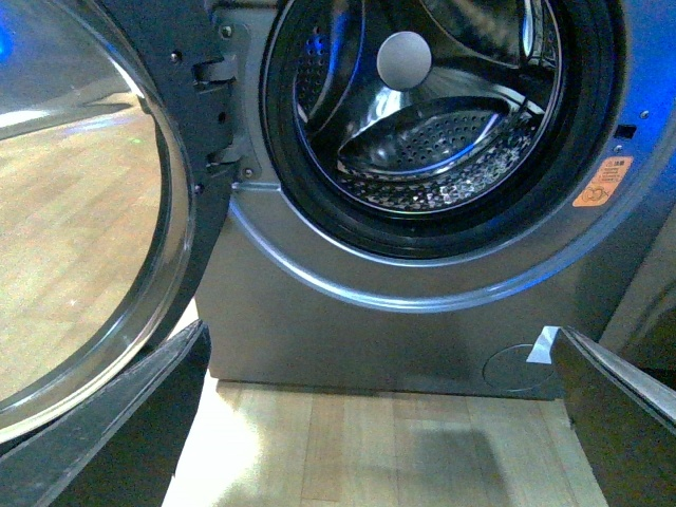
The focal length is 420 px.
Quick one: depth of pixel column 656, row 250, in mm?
530
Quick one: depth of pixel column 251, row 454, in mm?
642
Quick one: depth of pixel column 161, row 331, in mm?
386
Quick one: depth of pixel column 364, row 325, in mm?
629
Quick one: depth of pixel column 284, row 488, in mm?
601
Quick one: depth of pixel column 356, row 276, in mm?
579
